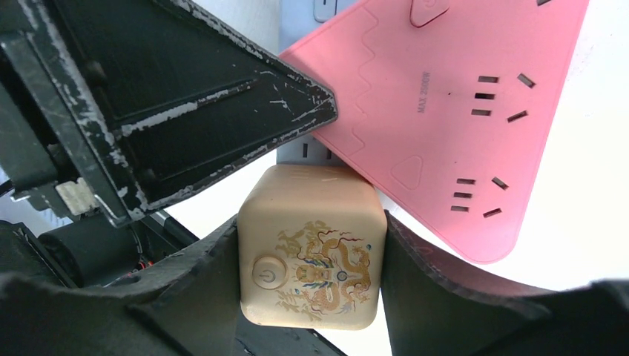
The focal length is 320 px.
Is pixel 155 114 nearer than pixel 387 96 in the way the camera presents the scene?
Yes

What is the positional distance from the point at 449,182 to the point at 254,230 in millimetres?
84

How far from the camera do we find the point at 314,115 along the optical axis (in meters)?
0.125

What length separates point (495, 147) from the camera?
131mm

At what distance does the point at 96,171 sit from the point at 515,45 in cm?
14.7

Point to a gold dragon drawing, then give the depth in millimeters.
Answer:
(323, 271), 117 millimeters

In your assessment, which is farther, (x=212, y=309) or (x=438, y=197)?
(x=438, y=197)

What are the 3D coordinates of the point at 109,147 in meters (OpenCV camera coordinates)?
(-0.052, -0.008, 0.082)

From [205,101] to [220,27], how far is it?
0.074 feet

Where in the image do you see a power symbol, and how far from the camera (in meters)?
(270, 274), 0.116 meters

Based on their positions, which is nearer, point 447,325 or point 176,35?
point 447,325

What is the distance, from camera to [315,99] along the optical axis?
124 millimetres

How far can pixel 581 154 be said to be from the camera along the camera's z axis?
0.147m

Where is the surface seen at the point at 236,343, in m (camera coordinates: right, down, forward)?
(-0.069, 0.151, 0.287)

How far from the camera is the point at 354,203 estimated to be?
115 millimetres

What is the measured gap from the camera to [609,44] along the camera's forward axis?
13.3cm

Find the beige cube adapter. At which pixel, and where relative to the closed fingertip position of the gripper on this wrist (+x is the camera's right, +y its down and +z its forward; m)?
(311, 215), offset (0.001, -0.004, -0.036)

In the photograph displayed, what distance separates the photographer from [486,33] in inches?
4.73

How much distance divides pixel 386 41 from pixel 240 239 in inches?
3.72

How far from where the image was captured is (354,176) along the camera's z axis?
0.480ft
